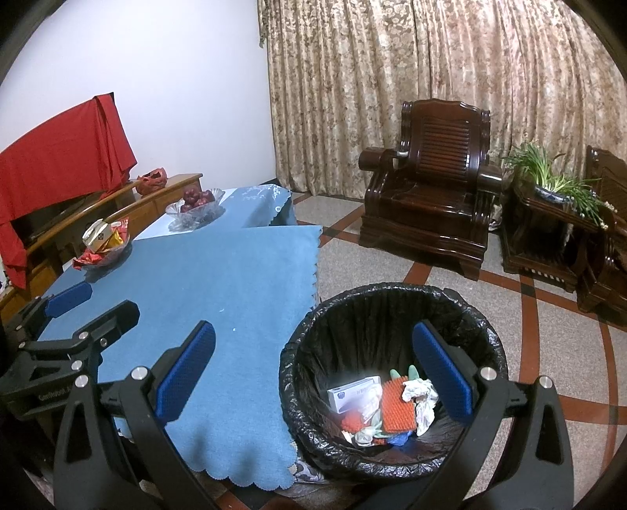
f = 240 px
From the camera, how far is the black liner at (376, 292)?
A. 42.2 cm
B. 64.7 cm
A
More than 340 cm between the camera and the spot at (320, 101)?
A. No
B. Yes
A
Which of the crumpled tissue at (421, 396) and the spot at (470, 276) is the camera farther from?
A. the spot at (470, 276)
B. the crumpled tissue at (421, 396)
A
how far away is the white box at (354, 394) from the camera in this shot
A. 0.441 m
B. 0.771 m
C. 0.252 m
A
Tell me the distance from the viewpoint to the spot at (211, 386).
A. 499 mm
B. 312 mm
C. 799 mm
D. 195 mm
B
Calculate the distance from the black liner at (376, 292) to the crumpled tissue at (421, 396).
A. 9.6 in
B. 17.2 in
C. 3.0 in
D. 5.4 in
A
